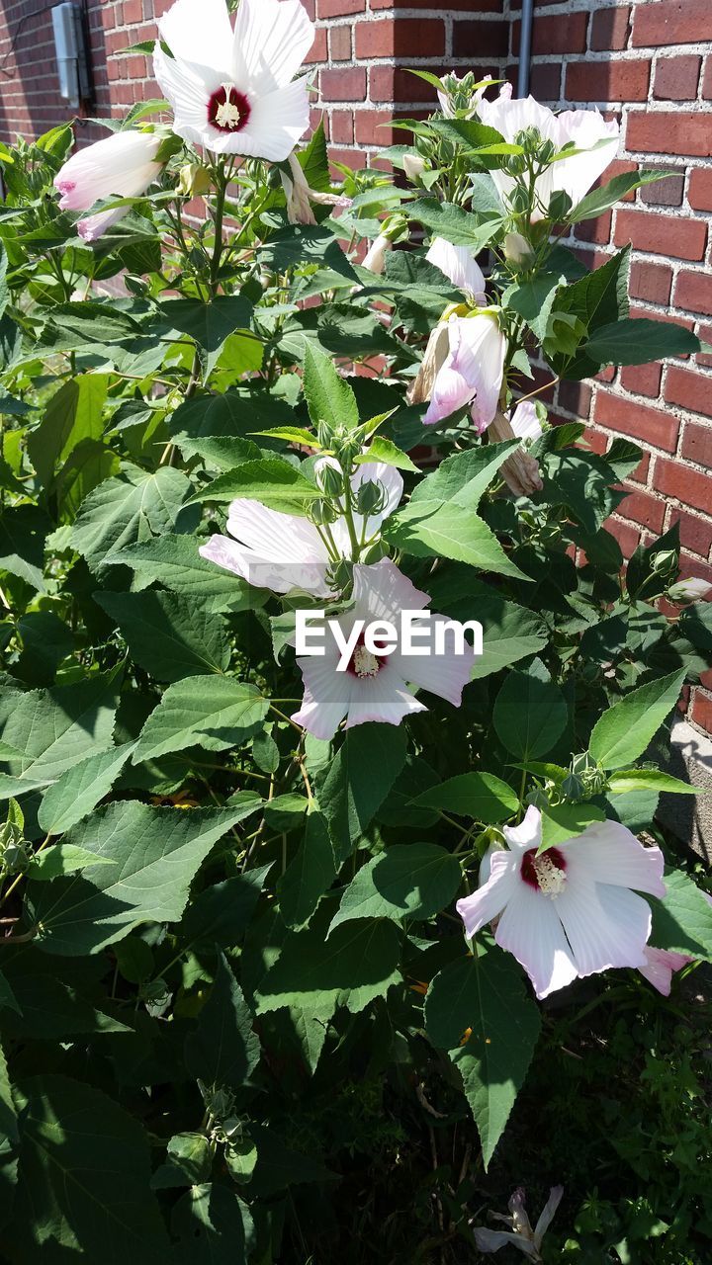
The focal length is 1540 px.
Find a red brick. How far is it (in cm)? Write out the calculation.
Position in the image: (662, 234)
Edge pixels: (616, 224), (706, 243)
Size in pixels = sqrt((706 - 616)^2 + (243 - 224)^2) = 92 px
Actual size ≈ 17.0 cm
Distance = focal length * actual size / size in pixels = 1540 * 17.0 / 92 = 284.6 cm
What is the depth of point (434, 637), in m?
1.58
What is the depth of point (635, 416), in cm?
306.5
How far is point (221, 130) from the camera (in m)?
1.80
